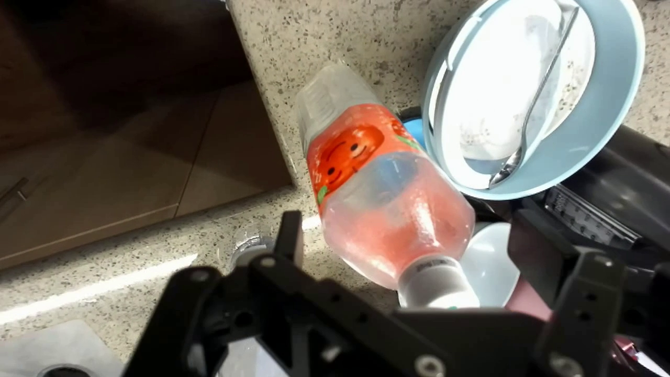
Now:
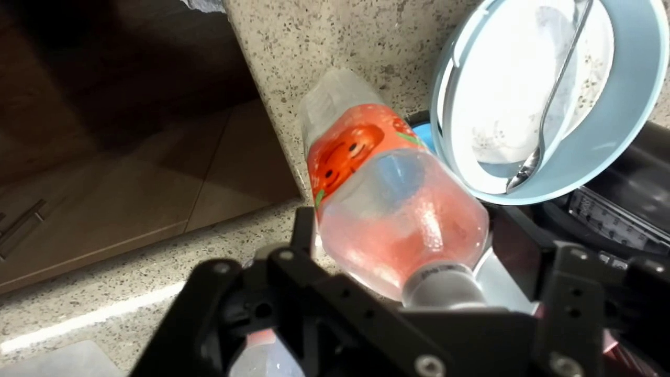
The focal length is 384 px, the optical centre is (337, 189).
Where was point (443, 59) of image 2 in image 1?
[437, 60]
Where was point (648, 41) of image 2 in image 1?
[626, 51]
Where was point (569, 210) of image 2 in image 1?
[545, 206]
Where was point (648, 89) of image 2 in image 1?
[623, 96]
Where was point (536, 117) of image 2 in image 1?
[520, 117]
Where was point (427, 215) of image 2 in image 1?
[422, 215]
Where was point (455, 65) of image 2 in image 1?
[449, 68]
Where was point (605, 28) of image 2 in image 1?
[588, 36]
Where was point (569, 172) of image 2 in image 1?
[548, 170]
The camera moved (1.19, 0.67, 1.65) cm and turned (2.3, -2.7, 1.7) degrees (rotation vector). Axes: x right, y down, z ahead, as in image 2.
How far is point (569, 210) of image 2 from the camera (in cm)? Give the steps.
Match in image 1: (545, 206)
Lens distortion: small
Corrected for the turn = (545, 206) rotated by (-2.3, 2.7, -1.7) degrees = (570, 216)
Shift in y = 216 - 210 = 6 px, too small to triangulate
Estimated depth: about 43.0 cm
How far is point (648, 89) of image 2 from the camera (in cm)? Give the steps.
Match in image 1: (623, 96)
Lens distortion: small
Corrected for the turn = (623, 96) rotated by (-2.3, 2.7, -1.7) degrees = (646, 100)
Shift in y = 100 - 89 = 11 px
Pixels from centre = 100 - 189 = -89 px
Depth = (focal length * move down - pixels from centre * move ahead) / shift = (384 * 0.67 - (-89) * 1.65) / 11 = (257.28 - (-146.85)) / 11 = 404.13 / 11 = 36.7 cm
